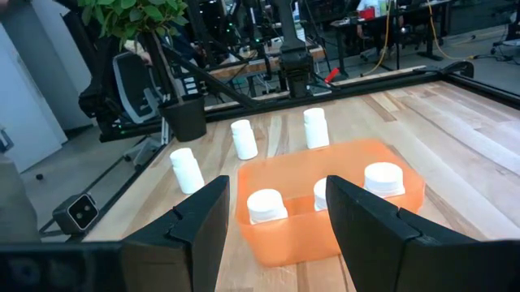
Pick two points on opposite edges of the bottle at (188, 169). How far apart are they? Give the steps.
Real size ≈ 3.9 cm
Opposite edges: (176, 175), (198, 166)
Size in pixels = √((198 − 176)² + (175 − 166)²) = 24 px
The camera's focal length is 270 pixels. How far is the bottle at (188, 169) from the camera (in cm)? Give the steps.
Depth = focal length × real size ÷ size in pixels = 270 × 3.9 ÷ 24 = 43.9 cm
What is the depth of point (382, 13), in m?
3.23
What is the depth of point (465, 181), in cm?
33.1
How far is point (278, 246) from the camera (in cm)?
25.9
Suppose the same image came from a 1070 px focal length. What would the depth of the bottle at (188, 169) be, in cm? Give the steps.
Depth = focal length × real size ÷ size in pixels = 1070 × 3.9 ÷ 24 = 173.9 cm
